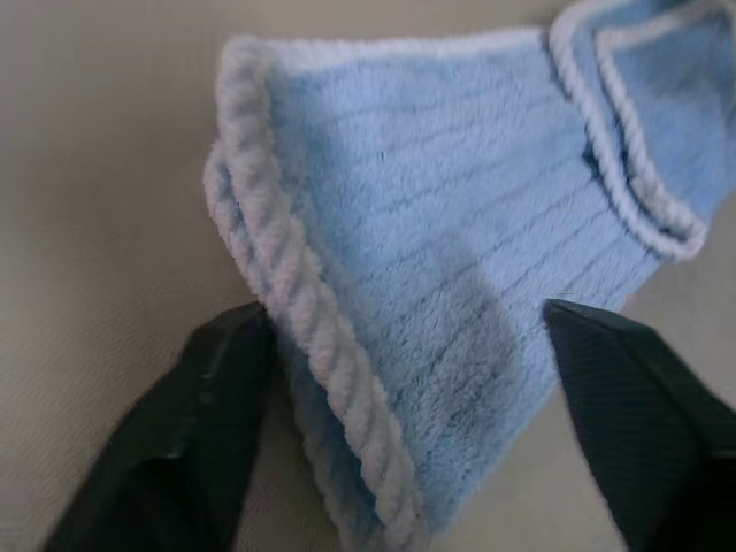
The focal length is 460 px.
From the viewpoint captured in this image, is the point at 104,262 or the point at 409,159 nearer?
the point at 104,262

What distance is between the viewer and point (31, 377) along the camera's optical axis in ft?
0.236

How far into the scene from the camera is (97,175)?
8.5 centimetres

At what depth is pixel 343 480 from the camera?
0.278 feet

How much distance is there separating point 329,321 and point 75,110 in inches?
2.48

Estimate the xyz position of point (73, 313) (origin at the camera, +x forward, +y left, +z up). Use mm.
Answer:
(77, 51, -6)

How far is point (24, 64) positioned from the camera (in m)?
0.083

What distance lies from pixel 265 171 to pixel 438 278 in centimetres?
4.8

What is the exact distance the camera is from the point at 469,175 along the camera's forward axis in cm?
12.5

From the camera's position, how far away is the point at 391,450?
0.270 ft

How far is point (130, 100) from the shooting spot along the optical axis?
9.0 centimetres

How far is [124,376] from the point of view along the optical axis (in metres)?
0.079

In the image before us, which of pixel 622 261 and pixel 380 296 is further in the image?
pixel 622 261

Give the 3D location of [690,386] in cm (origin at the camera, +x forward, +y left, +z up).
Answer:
(6.3, -4.6, -1.6)

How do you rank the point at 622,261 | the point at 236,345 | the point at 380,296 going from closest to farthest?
the point at 236,345, the point at 380,296, the point at 622,261

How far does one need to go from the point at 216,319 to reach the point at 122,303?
0.056 feet

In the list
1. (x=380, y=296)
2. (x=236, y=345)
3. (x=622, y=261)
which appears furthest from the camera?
(x=622, y=261)

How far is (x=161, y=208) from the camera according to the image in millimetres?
88

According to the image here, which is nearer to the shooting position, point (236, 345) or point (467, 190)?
point (236, 345)

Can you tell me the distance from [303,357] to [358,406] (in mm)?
14

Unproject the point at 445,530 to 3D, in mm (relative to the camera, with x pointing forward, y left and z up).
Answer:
(94, -16, -53)
